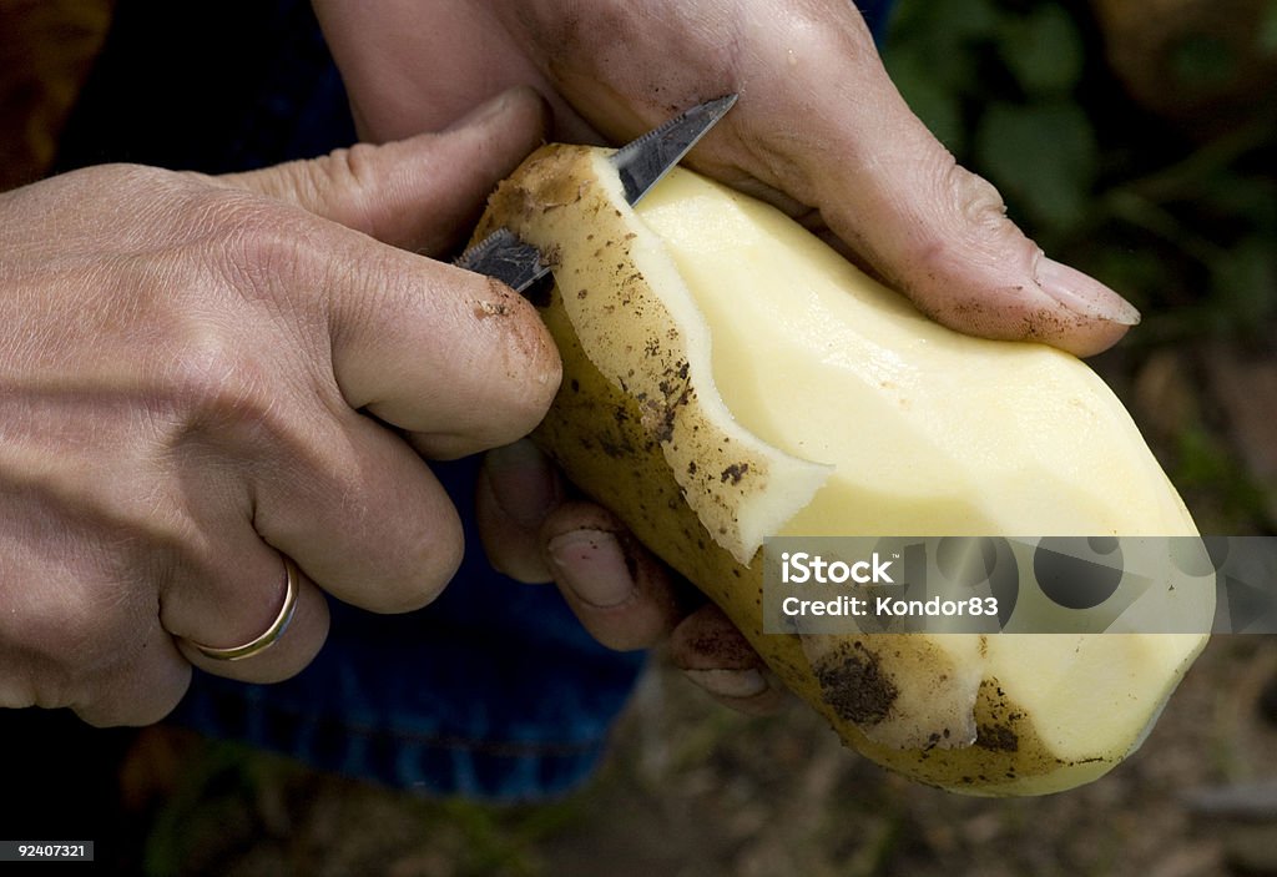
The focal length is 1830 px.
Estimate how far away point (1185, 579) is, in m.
0.293
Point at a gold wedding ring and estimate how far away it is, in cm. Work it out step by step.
Location: (268, 631)
Edges: (217, 660), (297, 590)
Apparent span = √((297 - 217)² + (660 - 590)²) = 106 px
Physical span ≈ 1.8 cm
Depth = focal length × physical span / apparent span = 1830 × 1.8 / 106 = 31.1 cm
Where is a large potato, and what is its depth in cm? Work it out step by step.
Location: (842, 447)
Edges: (515, 176), (1149, 722)
Apparent span = √((1149 - 515)² + (722 - 176)²) = 837 px
Physical span ≈ 13.5 cm
Depth = focal length × physical span / apparent span = 1830 × 13.5 / 837 = 29.5 cm
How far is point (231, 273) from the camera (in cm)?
28.7
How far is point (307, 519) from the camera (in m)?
0.299
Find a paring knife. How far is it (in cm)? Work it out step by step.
Location: (632, 176)
Edges: (481, 273), (735, 97)
Apparent span = √((735 - 481)² + (273 - 97)²) = 309 px
Physical span ≈ 5.2 cm
Depth = focal length × physical span / apparent span = 1830 × 5.2 / 309 = 30.8 cm
